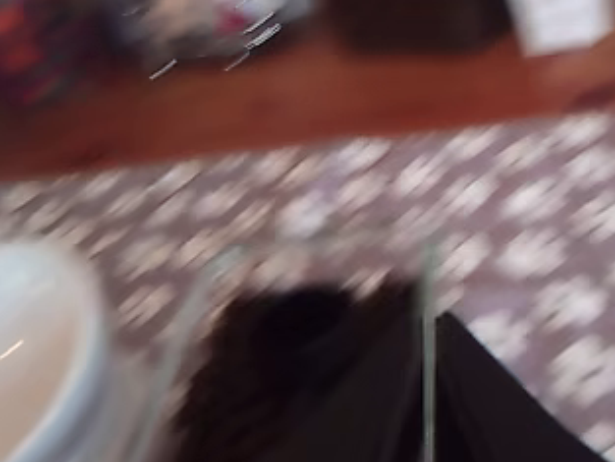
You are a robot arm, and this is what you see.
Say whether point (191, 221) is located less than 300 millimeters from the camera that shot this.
No.
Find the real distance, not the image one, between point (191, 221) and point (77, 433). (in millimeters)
215 millimeters.
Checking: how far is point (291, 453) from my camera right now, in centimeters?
9.3 centimeters.
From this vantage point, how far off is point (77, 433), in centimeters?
40.1 centimeters.
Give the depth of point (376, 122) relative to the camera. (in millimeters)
623 millimeters.
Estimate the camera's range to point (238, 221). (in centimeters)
57.4 centimeters.
